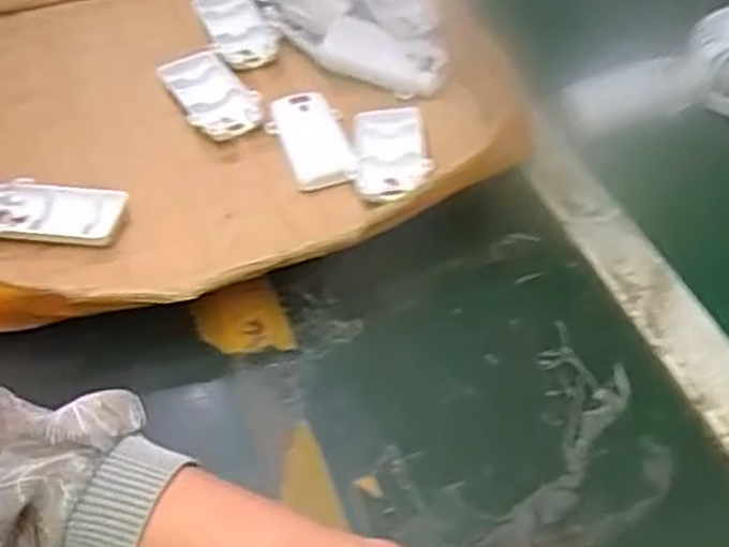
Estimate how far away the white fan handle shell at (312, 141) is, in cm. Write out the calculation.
Edges: (292, 94), (332, 185)
Physical size ≈ 6.9 cm
Size in the image = √((332 − 292)² + (185 − 94)²) = 99 px
Focal length ≈ 810 px
Distance from the camera = focal length × physical size / size in the image = 810 × 6.9 / 99 = 56.5 cm
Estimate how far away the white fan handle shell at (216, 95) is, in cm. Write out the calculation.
Edges: (187, 55), (240, 136)
Physical size ≈ 7.1 cm
Size in the image = √((240 − 187)² + (136 − 55)²) = 97 px
Distance from the camera = focal length × physical size / size in the image = 810 × 7.1 / 97 = 59.3 cm
